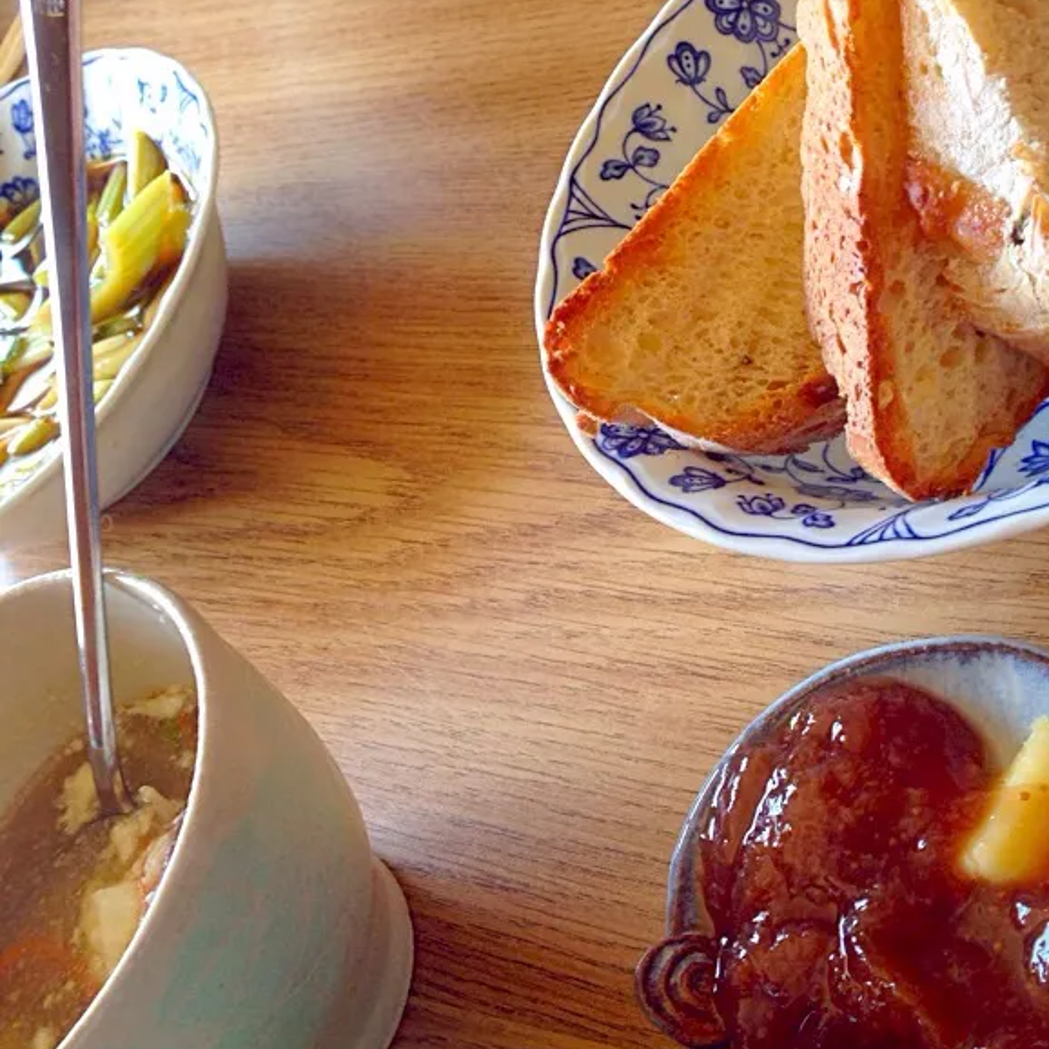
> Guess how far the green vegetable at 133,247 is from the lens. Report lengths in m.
About 0.542 m from the camera.
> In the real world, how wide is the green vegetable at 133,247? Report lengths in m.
The green vegetable at 133,247: about 0.014 m.
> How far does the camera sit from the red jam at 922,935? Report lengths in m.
0.358 m from the camera.
